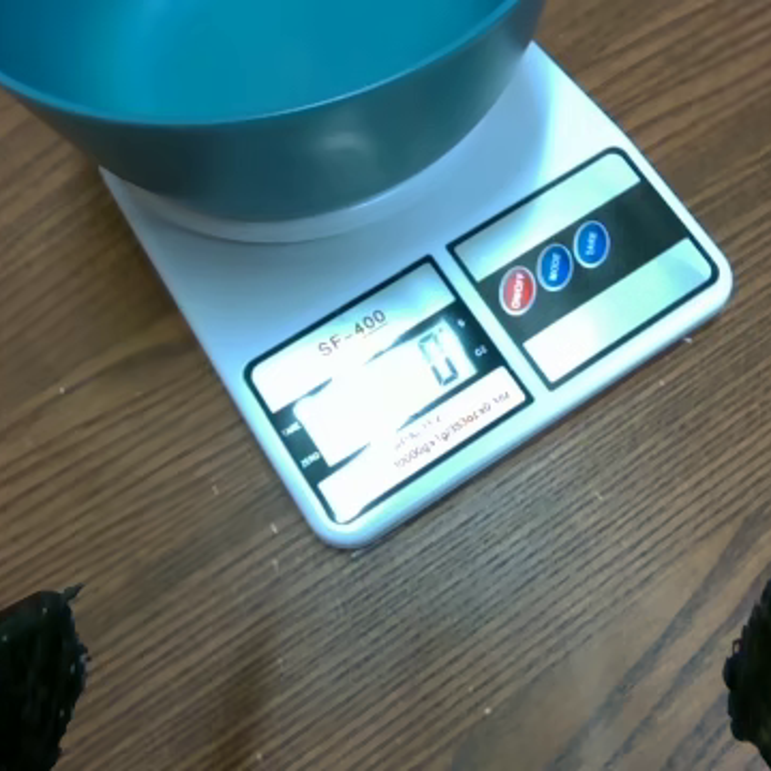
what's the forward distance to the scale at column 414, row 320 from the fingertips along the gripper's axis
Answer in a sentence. The scale at column 414, row 320 lies ahead of the gripper tips, along the gripper axis, by 12.7 cm.
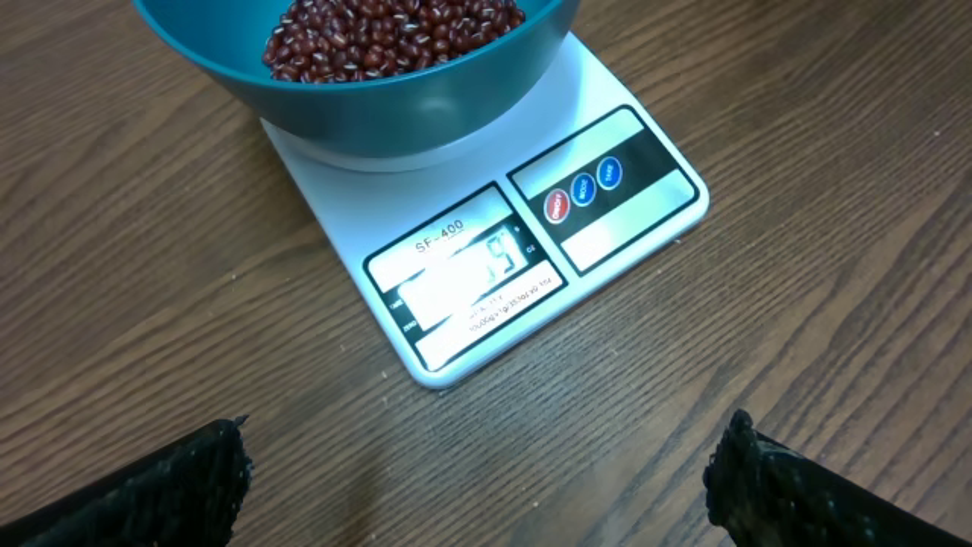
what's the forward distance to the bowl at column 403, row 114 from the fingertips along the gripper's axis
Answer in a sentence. The bowl at column 403, row 114 lies ahead of the gripper tips, along the gripper axis, by 8.5 cm.
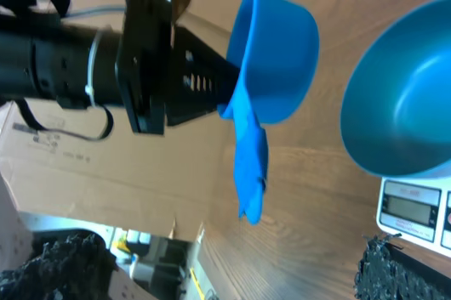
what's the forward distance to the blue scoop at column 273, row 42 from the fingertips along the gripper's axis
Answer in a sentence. The blue scoop at column 273, row 42 lies ahead of the gripper tips, along the gripper axis, by 9.3 cm.
